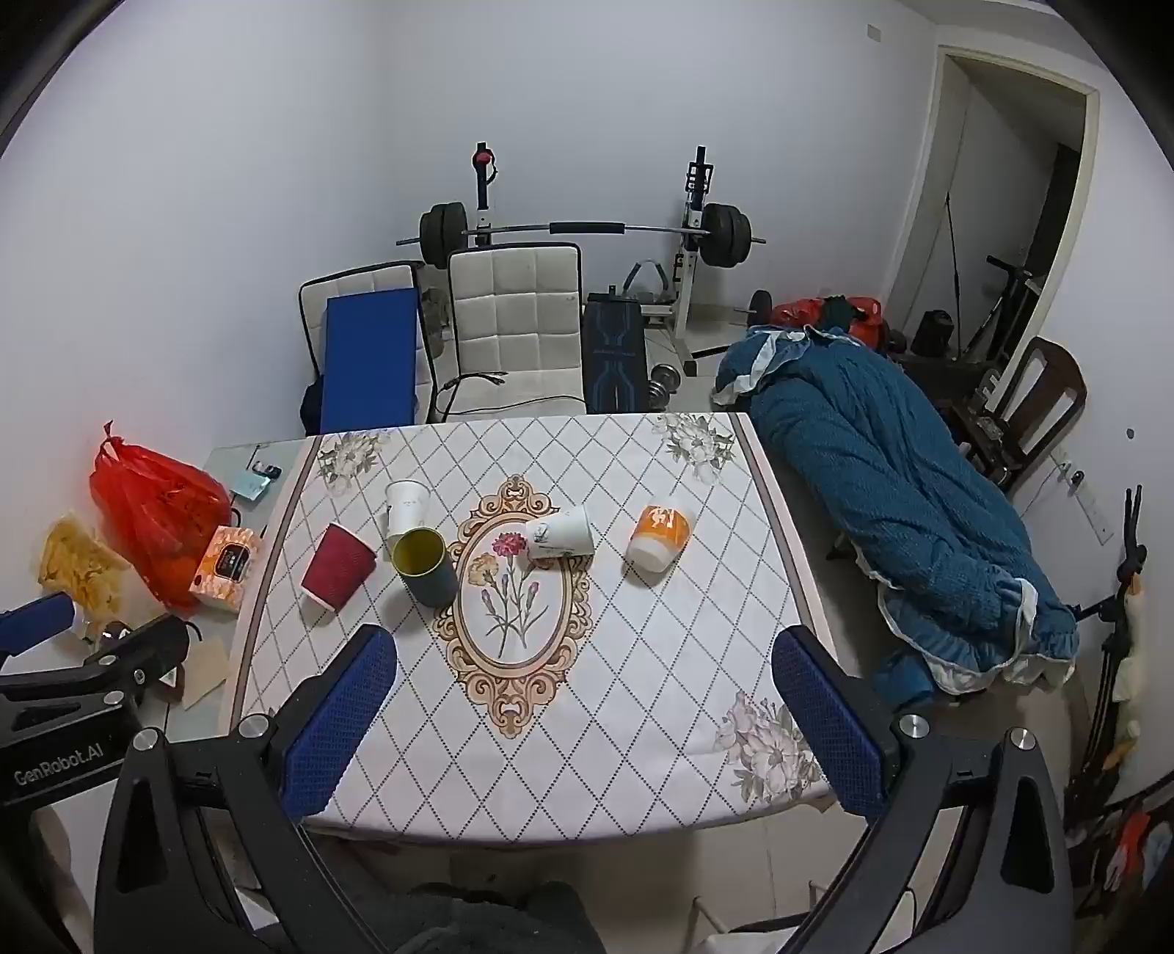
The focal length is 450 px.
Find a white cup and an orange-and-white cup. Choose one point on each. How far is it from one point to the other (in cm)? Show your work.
White cup: pixel (556, 534), depth ≈ 61.6 cm
Orange-and-white cup: pixel (662, 531), depth ≈ 60.7 cm
Gap in the image plane ≈ 14.3 cm
Depth gap = 61.6 - 60.7 = 0.9 cm
Straight-line distance = √(gap in the image plane² + depth gap²) = √(14.3² + 0.9²) = 14.3 cm
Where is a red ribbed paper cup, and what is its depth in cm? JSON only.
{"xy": [344, 561], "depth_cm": 57.2}
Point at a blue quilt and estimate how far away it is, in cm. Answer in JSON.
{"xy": [943, 544], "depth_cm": 98.1}
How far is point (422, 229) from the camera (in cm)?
166.9
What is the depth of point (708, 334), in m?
2.48
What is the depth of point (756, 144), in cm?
166.4
